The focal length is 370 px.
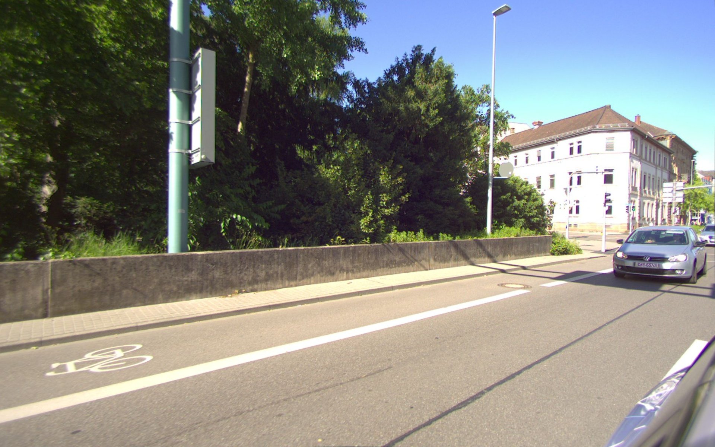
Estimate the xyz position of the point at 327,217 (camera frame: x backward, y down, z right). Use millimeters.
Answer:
(-9457, -37, -634)

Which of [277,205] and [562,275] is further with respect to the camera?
[562,275]

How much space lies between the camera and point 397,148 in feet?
40.1

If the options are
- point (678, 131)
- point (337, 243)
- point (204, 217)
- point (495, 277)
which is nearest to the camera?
point (204, 217)

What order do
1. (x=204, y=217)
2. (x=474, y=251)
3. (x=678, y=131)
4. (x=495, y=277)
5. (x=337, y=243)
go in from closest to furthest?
1. (x=204, y=217)
2. (x=337, y=243)
3. (x=495, y=277)
4. (x=474, y=251)
5. (x=678, y=131)

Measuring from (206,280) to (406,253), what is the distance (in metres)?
5.28

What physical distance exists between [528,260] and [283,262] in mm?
9676

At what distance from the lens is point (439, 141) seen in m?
13.3

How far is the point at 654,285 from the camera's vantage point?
881cm

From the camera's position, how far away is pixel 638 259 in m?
9.83

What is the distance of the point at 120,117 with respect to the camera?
29.5 ft

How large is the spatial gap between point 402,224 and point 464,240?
7.32 feet

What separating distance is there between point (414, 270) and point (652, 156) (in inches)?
2246

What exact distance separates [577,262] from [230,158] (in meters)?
13.0

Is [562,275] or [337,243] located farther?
[562,275]

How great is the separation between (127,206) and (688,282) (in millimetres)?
14359

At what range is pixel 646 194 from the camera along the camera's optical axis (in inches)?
1912

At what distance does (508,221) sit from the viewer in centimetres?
1556

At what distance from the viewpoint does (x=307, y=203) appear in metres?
10.4

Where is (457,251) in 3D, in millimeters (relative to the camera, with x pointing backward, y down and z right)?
(-11452, 965, 3253)

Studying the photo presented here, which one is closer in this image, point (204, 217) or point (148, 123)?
point (204, 217)

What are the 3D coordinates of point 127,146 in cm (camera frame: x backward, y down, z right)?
(-1016, -192, -619)

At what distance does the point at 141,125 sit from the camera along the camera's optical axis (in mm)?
9414
